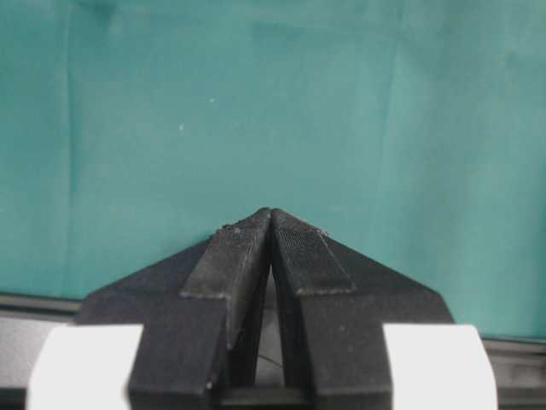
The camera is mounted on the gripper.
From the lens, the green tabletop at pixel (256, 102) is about 35.3 centimetres away.
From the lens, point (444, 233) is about 37.8 centimetres away.
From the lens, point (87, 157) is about 35.4 centimetres away.
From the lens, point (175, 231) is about 36.7 centimetres away.
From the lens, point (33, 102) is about 34.6 centimetres away.
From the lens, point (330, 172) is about 36.5 centimetres away.
